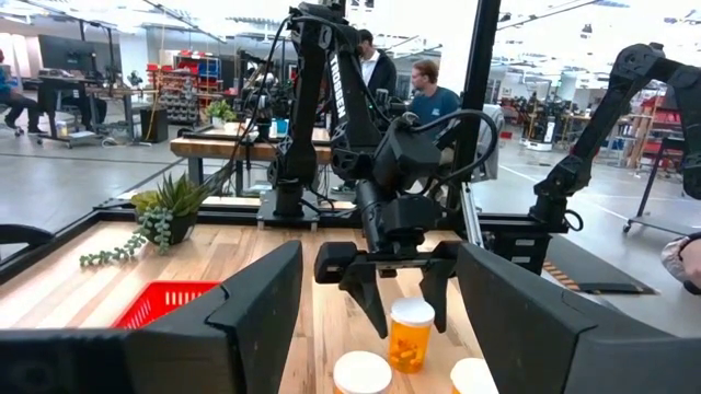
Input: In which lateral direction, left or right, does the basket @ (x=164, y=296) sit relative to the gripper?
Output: left
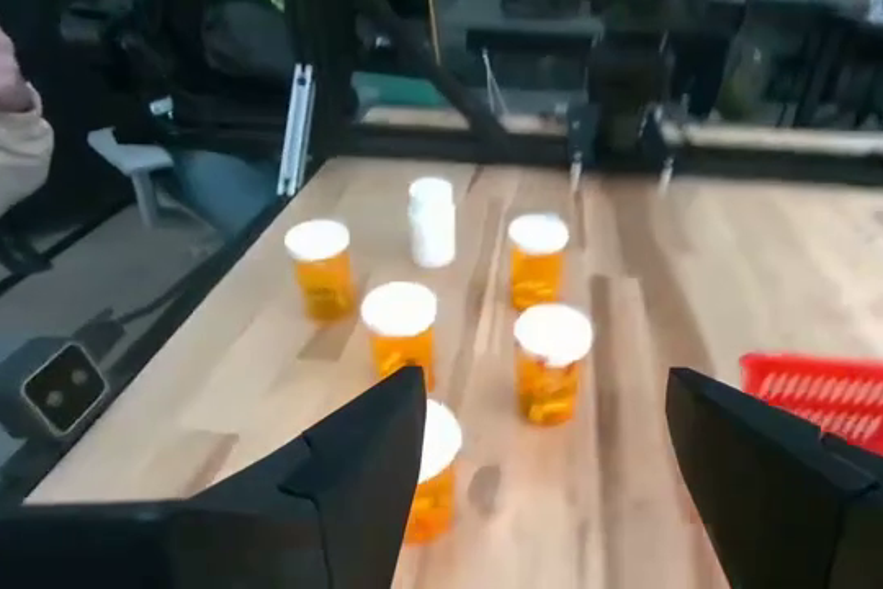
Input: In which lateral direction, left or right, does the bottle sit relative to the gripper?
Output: left
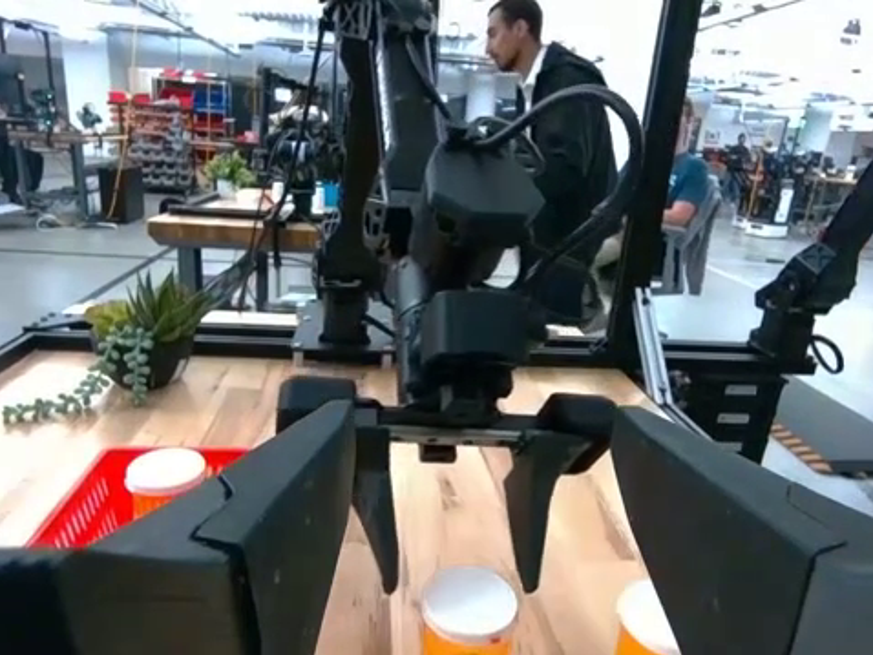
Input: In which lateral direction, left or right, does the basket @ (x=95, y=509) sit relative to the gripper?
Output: left
